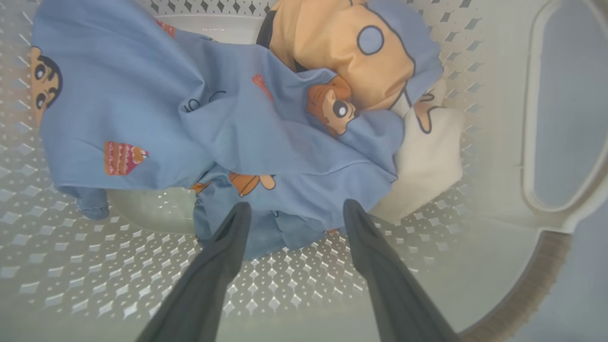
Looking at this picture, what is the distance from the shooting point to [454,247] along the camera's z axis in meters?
0.130

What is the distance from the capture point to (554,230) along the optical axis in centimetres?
9.2

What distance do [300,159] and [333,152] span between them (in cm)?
1.6

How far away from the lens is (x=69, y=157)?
0.367ft

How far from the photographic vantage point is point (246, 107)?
0.109 metres

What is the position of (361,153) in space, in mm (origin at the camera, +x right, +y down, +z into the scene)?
(27, -6, 109)

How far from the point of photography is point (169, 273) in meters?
0.152

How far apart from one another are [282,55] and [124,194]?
16.6 centimetres

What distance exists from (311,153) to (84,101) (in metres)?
0.116

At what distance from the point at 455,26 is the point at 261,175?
0.136m

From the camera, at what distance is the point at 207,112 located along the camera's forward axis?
11.0 cm

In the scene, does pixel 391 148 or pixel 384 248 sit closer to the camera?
pixel 384 248

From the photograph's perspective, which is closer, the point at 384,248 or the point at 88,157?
the point at 384,248

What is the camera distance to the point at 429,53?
108 millimetres

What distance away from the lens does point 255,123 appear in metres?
0.108

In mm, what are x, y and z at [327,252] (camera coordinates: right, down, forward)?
(17, 62, 167)
